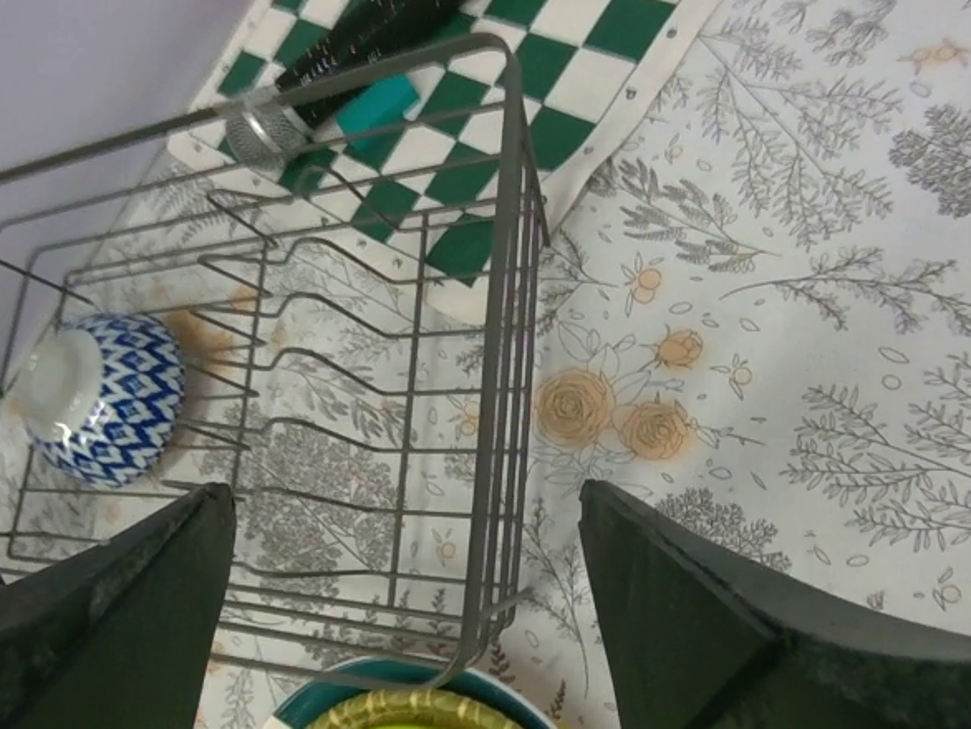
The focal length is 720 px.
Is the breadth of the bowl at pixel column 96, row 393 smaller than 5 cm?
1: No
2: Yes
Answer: 1
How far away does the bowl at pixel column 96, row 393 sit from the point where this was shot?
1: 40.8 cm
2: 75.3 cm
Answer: 1
